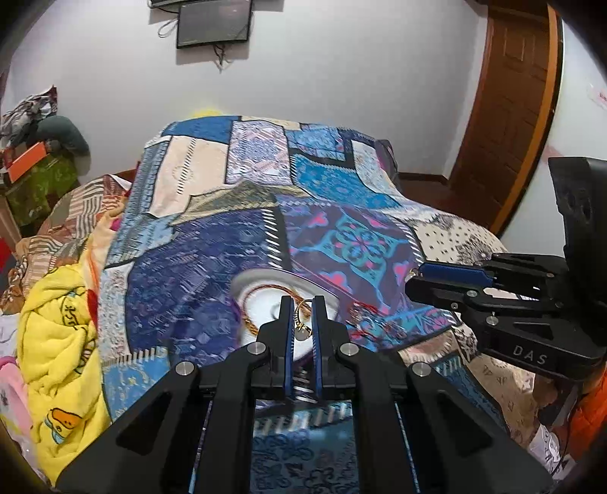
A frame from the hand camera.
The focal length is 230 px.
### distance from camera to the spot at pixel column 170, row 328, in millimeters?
188 millimeters

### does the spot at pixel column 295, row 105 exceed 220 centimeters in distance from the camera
nope

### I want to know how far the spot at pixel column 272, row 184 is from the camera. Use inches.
20.4 inches

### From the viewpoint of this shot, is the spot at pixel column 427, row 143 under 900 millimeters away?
nope

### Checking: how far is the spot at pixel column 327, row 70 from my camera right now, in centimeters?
113.8 centimeters

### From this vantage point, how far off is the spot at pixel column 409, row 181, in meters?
1.907 meters

